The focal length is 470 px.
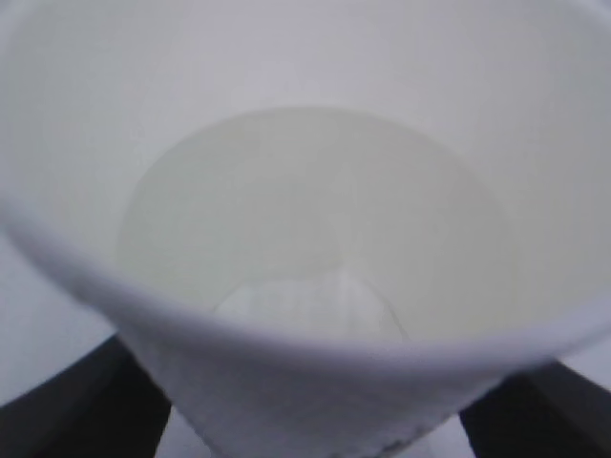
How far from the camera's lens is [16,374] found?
0.483 feet

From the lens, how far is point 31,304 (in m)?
0.17

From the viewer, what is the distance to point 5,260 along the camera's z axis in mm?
176

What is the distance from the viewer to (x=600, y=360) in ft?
0.53
